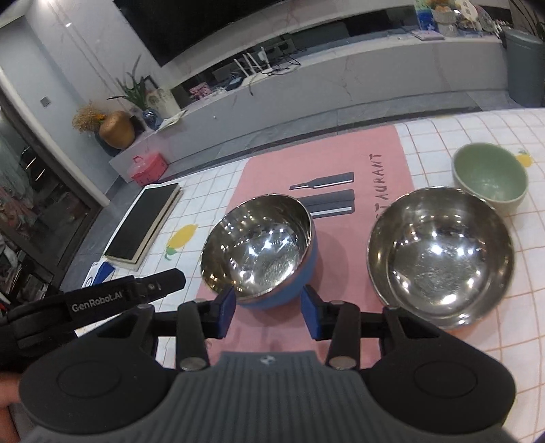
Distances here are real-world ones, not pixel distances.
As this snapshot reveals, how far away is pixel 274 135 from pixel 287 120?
14.2 cm

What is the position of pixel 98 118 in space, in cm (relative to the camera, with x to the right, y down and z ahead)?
(-155.8, -101.7, 180.2)

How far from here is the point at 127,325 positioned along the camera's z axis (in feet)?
0.243

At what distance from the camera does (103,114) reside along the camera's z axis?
183.9 centimetres

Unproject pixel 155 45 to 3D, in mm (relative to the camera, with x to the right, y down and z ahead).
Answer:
(-762, -1242, 1262)

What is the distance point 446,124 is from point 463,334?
13.61 inches

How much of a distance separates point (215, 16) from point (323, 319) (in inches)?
65.68

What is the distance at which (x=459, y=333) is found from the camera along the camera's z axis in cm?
17.2

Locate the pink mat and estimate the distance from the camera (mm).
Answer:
(327, 170), 392 mm

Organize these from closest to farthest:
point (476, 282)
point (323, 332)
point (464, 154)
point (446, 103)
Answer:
point (323, 332) → point (476, 282) → point (464, 154) → point (446, 103)

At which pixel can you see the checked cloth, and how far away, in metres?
(477, 130), 0.294 metres

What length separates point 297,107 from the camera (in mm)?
1377

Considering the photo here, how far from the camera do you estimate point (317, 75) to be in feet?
3.905

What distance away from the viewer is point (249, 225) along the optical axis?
0.302m

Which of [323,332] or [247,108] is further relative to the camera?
[247,108]

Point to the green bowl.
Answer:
(491, 179)

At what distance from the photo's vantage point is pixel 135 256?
0.460 m

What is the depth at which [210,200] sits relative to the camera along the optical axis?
1.608 feet

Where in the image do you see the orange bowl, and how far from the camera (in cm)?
[439, 252], 19.4 cm

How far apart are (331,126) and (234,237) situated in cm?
115.8

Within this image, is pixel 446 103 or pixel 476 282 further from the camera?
pixel 446 103
